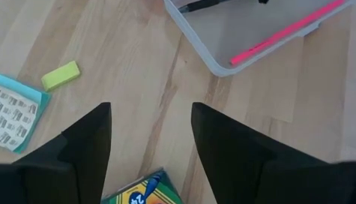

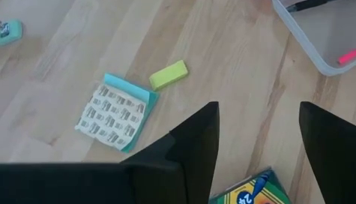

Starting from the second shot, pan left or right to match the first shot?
right
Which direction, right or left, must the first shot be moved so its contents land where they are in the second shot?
right
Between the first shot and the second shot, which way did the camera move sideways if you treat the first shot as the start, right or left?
left
